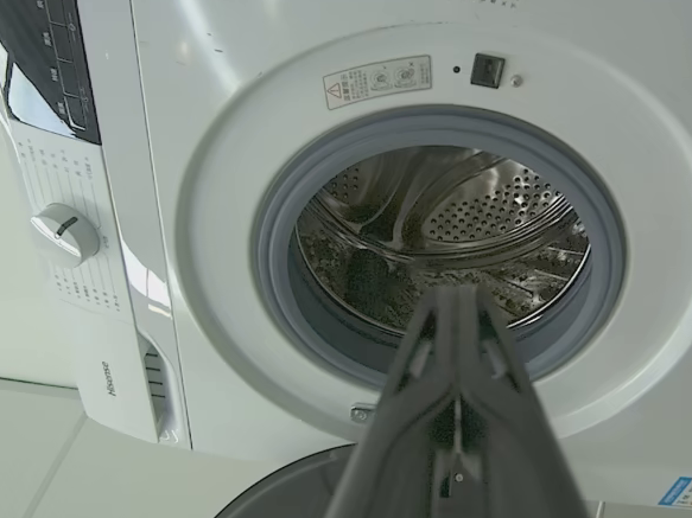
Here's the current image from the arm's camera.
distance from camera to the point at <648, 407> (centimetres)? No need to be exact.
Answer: 58 cm
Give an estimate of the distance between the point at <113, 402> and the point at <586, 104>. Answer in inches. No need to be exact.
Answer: 23 in
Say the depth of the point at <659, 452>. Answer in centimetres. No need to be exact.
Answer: 62 cm
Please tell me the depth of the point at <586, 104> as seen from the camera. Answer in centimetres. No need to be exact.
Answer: 41 cm
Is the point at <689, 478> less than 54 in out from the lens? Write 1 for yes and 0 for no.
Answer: 1
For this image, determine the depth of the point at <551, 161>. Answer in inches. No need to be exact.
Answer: 17 in
